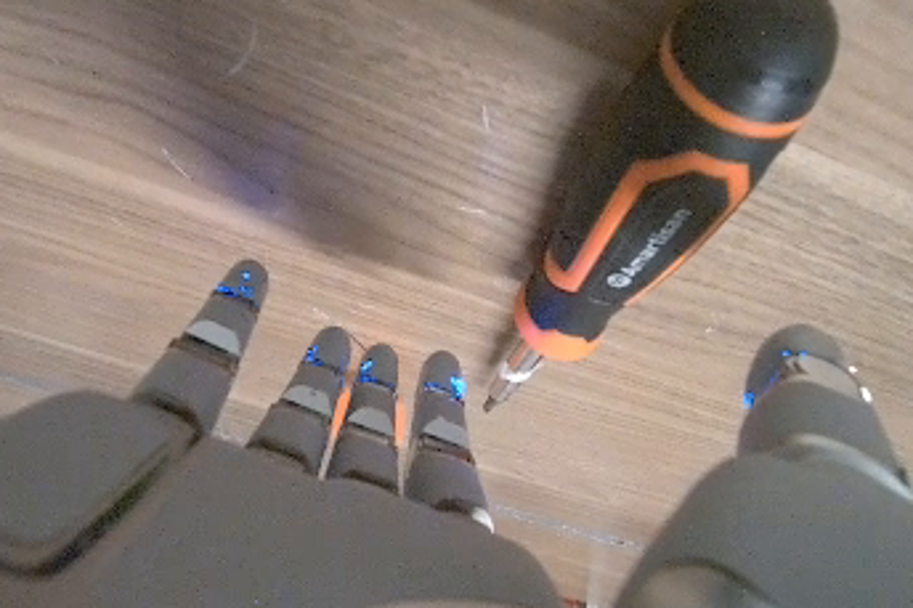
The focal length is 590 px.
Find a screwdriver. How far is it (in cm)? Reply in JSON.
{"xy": [720, 96], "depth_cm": 11.5}
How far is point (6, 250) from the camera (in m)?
0.28
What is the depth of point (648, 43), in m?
0.14
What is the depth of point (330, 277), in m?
0.24
